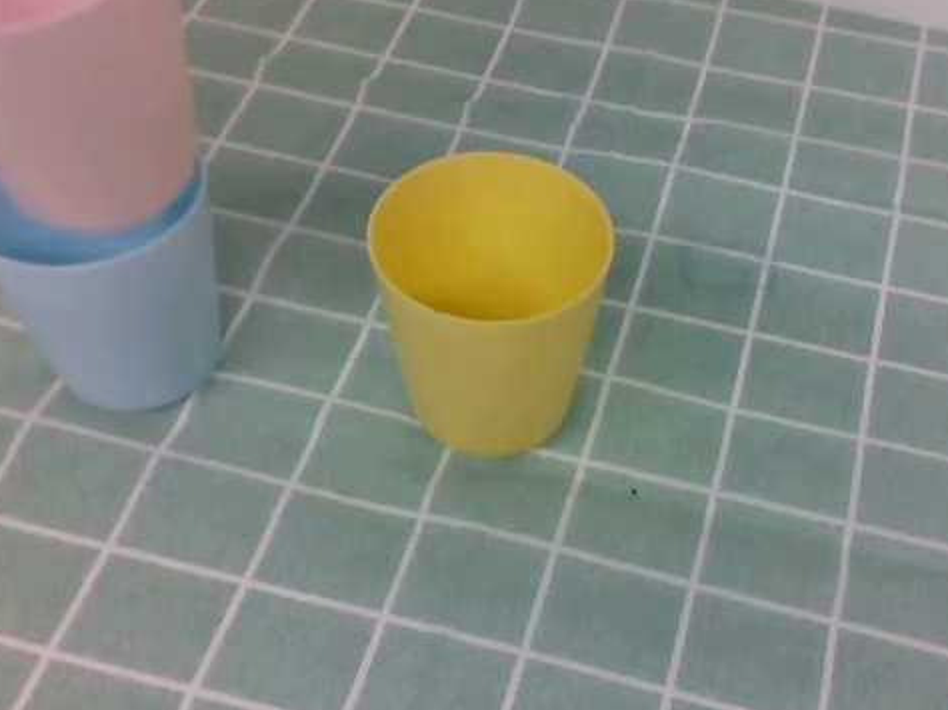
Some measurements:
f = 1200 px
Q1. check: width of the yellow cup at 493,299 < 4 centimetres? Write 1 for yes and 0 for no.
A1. 0

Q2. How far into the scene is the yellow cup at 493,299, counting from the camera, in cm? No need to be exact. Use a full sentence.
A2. Looking through the camera, the yellow cup at 493,299 is about 45 centimetres away.

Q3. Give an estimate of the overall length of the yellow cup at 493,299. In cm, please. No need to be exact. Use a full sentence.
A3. The estimate for the length of the yellow cup at 493,299 is 10 centimetres.

